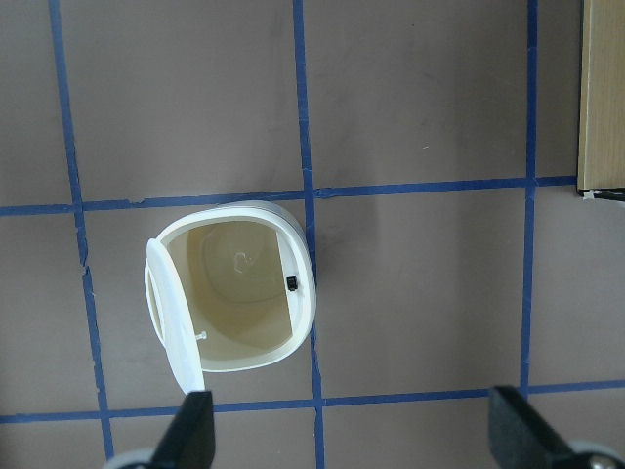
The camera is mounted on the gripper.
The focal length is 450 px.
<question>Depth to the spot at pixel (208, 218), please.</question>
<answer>34.0 centimetres</answer>
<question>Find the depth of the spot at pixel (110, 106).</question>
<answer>45.7 centimetres</answer>
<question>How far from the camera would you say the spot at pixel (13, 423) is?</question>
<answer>51.2 centimetres</answer>
